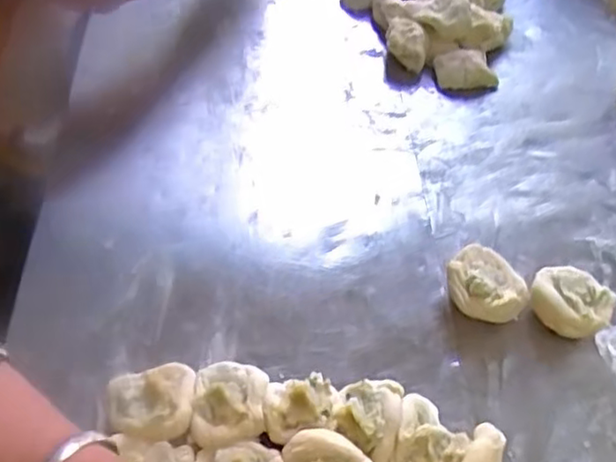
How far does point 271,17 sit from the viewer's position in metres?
0.619

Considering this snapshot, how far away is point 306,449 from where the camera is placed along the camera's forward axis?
0.345 m

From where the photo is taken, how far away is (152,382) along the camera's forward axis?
1.189 feet

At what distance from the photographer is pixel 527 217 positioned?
1.642 feet

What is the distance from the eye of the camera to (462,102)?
572mm

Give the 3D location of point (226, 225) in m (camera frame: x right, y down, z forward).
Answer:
(-0.060, -0.004, 0.468)

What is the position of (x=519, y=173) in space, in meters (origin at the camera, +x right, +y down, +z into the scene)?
(0.171, -0.047, 0.528)

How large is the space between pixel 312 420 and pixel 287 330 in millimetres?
76

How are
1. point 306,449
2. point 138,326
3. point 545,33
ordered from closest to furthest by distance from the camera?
point 306,449
point 138,326
point 545,33

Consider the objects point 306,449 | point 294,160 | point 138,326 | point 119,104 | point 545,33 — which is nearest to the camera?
point 306,449

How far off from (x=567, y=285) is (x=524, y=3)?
35.6cm

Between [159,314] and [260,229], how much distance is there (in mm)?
97

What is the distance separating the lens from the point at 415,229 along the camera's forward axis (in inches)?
19.02

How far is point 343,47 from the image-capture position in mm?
595

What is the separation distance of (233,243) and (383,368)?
13.8cm

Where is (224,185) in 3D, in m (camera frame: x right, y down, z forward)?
(-0.064, -0.035, 0.487)

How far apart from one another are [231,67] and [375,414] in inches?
13.06

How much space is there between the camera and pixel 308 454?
0.343 meters

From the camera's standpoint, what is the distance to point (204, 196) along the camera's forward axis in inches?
18.85

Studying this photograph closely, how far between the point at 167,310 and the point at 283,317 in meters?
0.077

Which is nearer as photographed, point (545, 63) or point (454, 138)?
point (454, 138)

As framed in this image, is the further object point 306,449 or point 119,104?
point 119,104

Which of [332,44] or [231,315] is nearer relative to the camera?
[231,315]
